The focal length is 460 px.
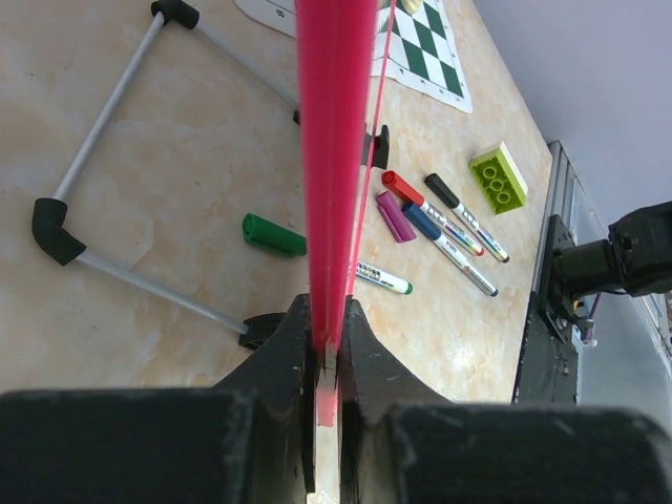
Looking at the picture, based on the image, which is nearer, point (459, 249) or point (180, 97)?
point (180, 97)

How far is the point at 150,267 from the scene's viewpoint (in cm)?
19.6

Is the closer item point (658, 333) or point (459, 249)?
point (459, 249)

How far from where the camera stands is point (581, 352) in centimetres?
57.5

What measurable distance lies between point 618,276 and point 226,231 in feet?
1.544

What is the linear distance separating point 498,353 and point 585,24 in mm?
543

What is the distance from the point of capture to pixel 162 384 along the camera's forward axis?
0.186 metres

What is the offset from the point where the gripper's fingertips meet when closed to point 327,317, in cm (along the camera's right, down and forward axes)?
(0.2, -0.6, -6.0)

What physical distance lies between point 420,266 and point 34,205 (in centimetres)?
26.4

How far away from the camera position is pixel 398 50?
1.411ft

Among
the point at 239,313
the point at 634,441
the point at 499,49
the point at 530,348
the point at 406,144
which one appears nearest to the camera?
the point at 634,441

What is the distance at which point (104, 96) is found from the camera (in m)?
0.201

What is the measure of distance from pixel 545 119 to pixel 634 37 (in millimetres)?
163

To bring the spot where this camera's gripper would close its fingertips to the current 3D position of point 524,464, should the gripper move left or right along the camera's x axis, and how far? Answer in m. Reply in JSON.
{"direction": "right", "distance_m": 0.017}

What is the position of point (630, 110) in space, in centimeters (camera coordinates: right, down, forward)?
(46.2, -22.2, 71.6)

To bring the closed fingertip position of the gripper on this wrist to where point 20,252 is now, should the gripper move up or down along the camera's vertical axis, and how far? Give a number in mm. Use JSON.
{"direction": "up", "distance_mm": 19}

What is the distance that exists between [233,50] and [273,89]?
3.3 centimetres

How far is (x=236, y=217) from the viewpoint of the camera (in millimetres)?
237

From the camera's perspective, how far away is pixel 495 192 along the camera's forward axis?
0.487m

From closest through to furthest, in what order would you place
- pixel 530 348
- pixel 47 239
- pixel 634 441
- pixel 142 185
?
pixel 634 441 < pixel 47 239 < pixel 142 185 < pixel 530 348

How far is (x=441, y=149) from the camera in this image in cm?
44.3

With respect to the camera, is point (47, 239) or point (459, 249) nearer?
point (47, 239)

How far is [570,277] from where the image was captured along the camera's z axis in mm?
549

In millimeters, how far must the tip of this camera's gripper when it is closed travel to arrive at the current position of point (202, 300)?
85

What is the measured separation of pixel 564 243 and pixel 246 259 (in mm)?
526

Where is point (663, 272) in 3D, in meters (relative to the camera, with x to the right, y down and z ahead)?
(0.340, 0.021, 0.475)

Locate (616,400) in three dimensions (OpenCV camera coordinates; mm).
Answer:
(392, 208, 637)
